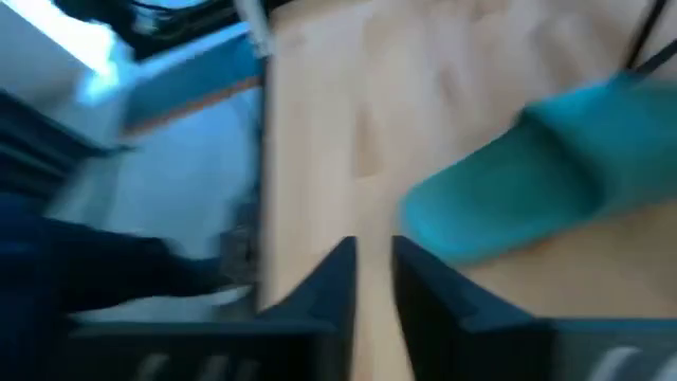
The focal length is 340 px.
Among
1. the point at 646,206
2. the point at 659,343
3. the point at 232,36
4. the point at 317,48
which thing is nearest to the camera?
the point at 659,343

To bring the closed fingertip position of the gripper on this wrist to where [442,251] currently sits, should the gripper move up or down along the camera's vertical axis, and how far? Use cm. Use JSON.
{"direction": "down", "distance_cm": 3.0}

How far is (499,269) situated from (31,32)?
2.583m

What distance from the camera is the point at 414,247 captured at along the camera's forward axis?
94 millimetres

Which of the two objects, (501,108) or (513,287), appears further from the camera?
(501,108)

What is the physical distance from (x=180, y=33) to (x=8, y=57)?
2078mm

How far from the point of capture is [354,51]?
1.450 feet

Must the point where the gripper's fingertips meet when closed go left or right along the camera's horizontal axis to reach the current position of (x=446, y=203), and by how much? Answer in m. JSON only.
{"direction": "right", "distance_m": 0.077}

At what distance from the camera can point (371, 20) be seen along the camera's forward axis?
0.458 metres

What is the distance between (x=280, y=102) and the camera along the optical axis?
0.440 m

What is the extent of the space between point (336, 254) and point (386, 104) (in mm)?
323

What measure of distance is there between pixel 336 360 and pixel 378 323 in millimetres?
249

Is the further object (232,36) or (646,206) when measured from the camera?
(232,36)

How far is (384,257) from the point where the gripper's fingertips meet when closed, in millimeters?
205

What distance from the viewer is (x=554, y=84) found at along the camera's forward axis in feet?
1.104

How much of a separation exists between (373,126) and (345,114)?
4.1cm

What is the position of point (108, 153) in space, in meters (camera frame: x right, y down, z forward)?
(-1.228, -0.195, 1.767)

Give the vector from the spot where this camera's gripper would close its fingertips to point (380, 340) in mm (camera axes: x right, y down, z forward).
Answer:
(19, 103, 170)

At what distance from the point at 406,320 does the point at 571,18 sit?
422 mm

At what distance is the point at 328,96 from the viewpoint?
0.419 m

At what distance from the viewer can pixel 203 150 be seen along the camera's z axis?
1547 millimetres

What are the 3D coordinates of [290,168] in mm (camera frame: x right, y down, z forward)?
(-61, -25, 386)

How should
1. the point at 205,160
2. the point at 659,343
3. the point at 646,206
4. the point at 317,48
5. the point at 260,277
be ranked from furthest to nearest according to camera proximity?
the point at 205,160, the point at 317,48, the point at 260,277, the point at 646,206, the point at 659,343

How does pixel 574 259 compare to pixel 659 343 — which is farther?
pixel 574 259

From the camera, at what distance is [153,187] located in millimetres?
1544

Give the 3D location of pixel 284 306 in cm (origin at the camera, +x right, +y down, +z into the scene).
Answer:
(-1.1, 2.1, 6.3)

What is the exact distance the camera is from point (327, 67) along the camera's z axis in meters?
0.443
